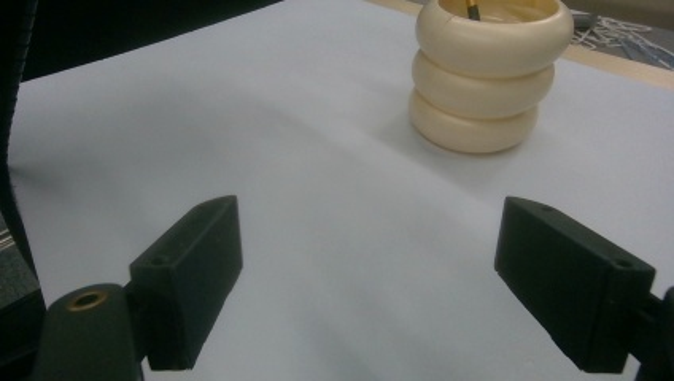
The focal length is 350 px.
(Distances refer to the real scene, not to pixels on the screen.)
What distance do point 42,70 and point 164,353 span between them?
1.754ft

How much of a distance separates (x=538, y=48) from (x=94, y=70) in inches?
18.20

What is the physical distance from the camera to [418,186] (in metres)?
0.25

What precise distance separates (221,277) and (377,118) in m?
0.26

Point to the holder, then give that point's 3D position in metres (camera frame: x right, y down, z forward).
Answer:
(484, 78), at (0.097, -0.074, 0.227)

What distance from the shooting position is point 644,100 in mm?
316

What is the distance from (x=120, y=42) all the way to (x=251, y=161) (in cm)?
34.3

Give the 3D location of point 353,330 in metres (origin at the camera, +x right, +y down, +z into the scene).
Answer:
(0.009, 0.074, 0.182)

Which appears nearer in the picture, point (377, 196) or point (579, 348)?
point (579, 348)

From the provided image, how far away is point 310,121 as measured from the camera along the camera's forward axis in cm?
31.9

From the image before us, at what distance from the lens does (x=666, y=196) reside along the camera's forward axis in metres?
0.23

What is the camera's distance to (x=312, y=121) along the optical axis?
319 millimetres

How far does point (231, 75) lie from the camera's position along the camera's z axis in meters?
0.39

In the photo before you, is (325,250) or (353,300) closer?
(353,300)

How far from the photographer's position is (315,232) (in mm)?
229

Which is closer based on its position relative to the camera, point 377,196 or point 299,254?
point 299,254

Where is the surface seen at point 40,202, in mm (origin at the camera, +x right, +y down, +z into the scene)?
(-225, 9, 260)

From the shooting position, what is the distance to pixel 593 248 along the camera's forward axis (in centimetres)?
7.0
